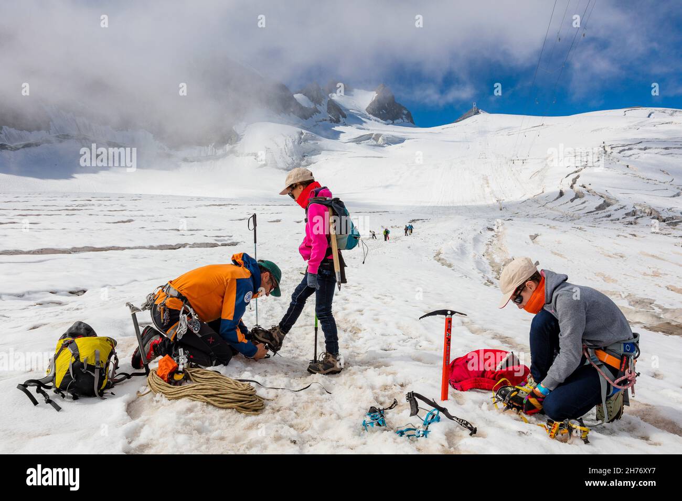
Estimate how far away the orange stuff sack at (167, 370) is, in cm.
371.9
